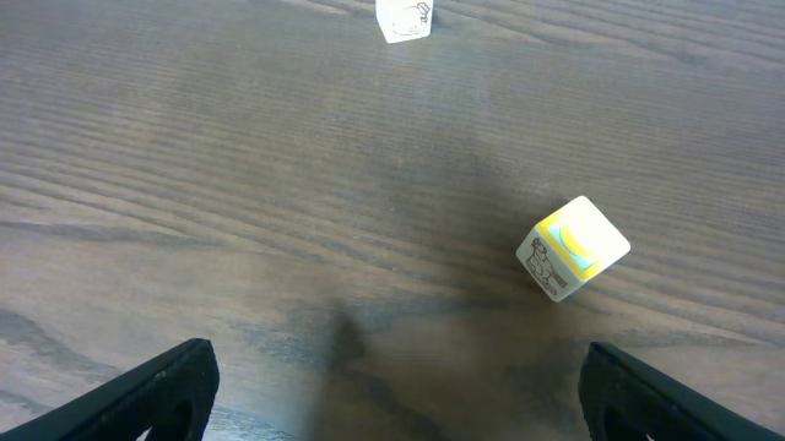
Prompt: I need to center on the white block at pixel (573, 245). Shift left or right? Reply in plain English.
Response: Measured against the claw, the white block at pixel (573, 245) lies right.

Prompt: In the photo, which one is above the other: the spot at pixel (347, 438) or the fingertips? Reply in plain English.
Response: The fingertips appear above the spot at pixel (347, 438) in the photo.

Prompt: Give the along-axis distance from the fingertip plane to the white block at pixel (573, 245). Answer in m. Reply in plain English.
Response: The remaining forward travel before the fingers are even with the white block at pixel (573, 245) is 0.071m.

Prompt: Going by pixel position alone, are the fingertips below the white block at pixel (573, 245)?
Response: Yes.

